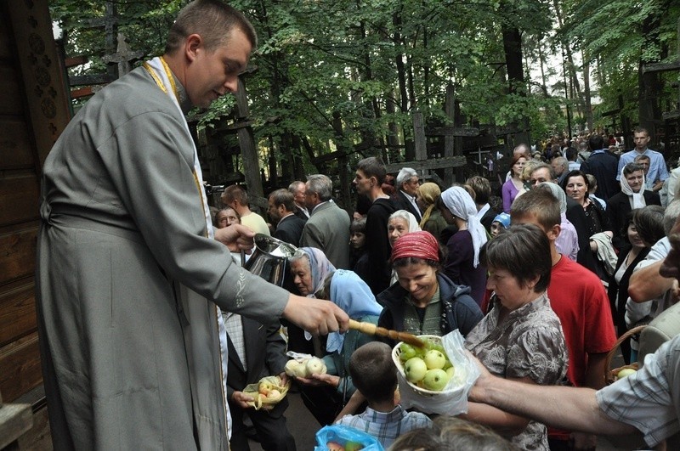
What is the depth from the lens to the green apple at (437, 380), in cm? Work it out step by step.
Edge pixels: (422, 379), (449, 379)
Physical span across the view ≈ 9.9 cm
Apparent span = 449 - 422 = 27 px
Focal length ≈ 560 px
Distance = focal length * physical span / apparent span = 560 * 9.9 / 27 = 205.3 cm
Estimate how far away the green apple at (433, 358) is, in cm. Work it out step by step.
Edge pixels: (423, 359), (446, 359)
Physical span across the view ≈ 8.7 cm
Apparent span = 446 - 423 = 23 px
Distance = focal length * physical span / apparent span = 560 * 8.7 / 23 = 211.8 cm
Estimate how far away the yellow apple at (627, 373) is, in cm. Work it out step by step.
Edge pixels: (616, 378), (636, 370)
Physical span across the view ≈ 10.5 cm
Apparent span = sqrt((636 - 616)^2 + (378 - 370)^2) = 22 px
Distance = focal length * physical span / apparent span = 560 * 10.5 / 22 = 267.3 cm
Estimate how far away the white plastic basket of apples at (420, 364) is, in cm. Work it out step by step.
Edge pixels: (396, 366), (453, 366)
Physical span across the view ≈ 22.4 cm
Apparent span = 453 - 396 = 57 px
Distance = focal length * physical span / apparent span = 560 * 22.4 / 57 = 220.1 cm
